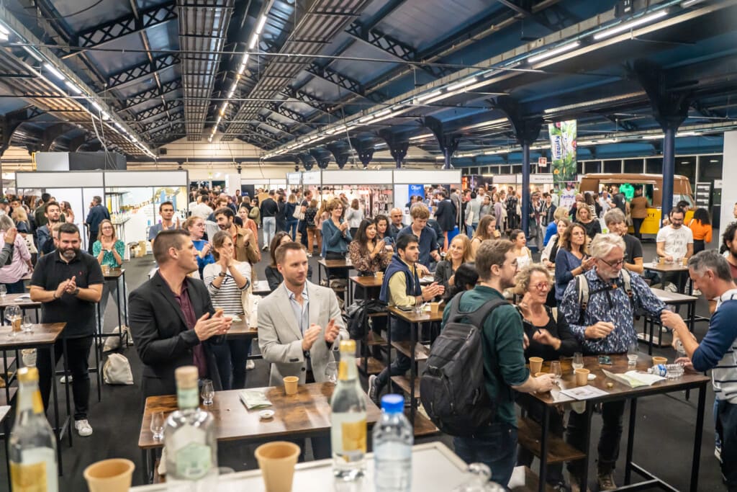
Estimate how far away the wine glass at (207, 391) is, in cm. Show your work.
Opposite edges: (207, 379), (207, 406)
Actual size ≈ 12.3 cm
Apparent size = 406 - 379 = 27 px
Focal length ≈ 580 px
Depth = focal length × actual size / apparent size = 580 × 12.3 / 27 = 264.2 cm
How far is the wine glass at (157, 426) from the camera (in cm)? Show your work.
Opposite edges: (157, 411), (156, 442)
Actual size ≈ 12.7 cm
Apparent size = √((157 - 156)² + (442 - 411)²) = 31 px
Depth = focal length × actual size / apparent size = 580 × 12.7 / 31 = 237.6 cm
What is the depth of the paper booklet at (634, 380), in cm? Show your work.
Opposite edges: (602, 370), (661, 381)
Actual size ≈ 32.2 cm
Apparent size = √((661 - 602)² + (381 - 370)²) = 60 px
Depth = focal length × actual size / apparent size = 580 × 32.2 / 60 = 311.3 cm
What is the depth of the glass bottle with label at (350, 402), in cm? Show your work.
Opposite edges: (349, 339), (349, 481)
Actual size ≈ 31.6 cm
Apparent size = 481 - 339 = 142 px
Depth = focal length × actual size / apparent size = 580 × 31.6 / 142 = 129.1 cm
